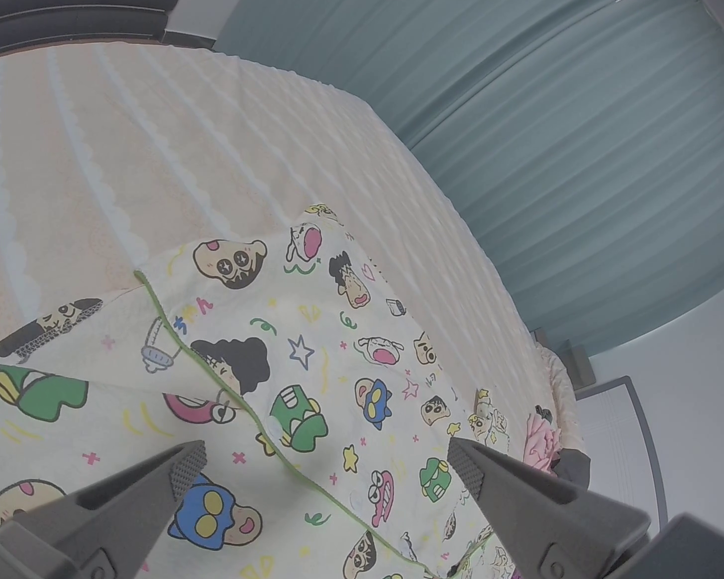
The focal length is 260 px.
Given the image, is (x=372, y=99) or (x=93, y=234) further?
(x=372, y=99)

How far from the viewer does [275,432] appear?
0.143m

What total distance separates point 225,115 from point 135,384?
35.2cm

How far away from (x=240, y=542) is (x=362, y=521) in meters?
0.092

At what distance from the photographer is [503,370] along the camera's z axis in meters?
0.586

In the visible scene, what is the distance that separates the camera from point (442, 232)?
718 millimetres

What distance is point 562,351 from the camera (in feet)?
4.850

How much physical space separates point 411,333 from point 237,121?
1.199 feet

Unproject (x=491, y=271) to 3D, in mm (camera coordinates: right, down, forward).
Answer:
(538, -81, 1035)

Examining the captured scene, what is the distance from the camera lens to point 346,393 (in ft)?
0.675

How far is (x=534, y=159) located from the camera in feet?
3.686

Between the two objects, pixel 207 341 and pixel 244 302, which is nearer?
pixel 207 341

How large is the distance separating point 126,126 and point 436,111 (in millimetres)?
1408

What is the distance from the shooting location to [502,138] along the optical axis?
1.140m

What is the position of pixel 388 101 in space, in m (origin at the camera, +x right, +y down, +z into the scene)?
(0.168, -1.011, 1.242)

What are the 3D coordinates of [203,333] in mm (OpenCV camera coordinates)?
(-99, 26, 141)

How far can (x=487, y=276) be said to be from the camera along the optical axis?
0.918m

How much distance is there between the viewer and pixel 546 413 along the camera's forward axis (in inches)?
27.33

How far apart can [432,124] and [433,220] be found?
859mm

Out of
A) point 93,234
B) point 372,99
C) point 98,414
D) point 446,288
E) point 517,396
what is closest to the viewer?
point 98,414

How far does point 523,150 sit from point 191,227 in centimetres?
148.9

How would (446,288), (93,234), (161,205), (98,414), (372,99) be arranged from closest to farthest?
(98,414)
(93,234)
(161,205)
(446,288)
(372,99)

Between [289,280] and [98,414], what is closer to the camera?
[98,414]
